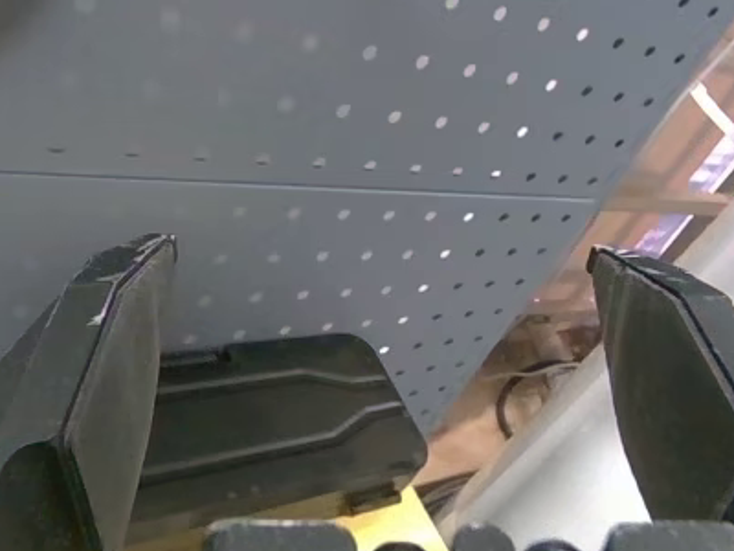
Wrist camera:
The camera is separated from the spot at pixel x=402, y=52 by 10.1 inches.
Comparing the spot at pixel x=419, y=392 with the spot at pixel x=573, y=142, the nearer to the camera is the spot at pixel x=573, y=142.
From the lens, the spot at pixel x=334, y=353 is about 13.5 inches away.
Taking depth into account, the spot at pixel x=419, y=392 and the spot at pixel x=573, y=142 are 6.7 inches apart.
